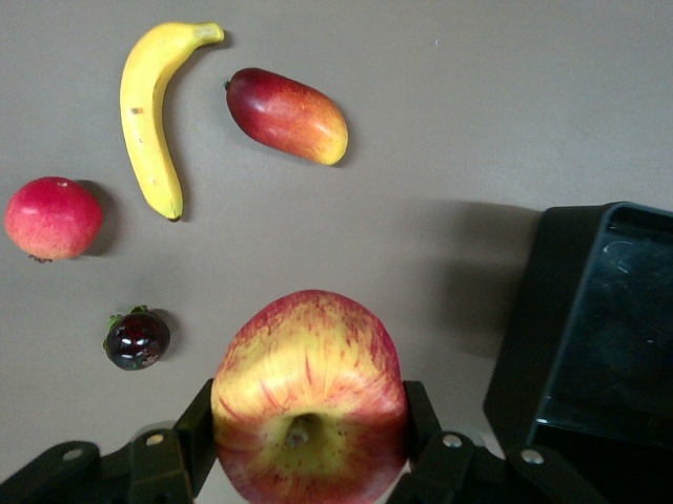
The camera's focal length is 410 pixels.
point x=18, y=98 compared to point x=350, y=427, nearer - point x=350, y=427
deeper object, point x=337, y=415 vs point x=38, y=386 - point x=38, y=386
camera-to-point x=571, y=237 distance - 34.0 centimetres
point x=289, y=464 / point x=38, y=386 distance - 48.0 centimetres
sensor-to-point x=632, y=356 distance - 45.0 centimetres
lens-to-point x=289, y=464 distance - 13.4 centimetres
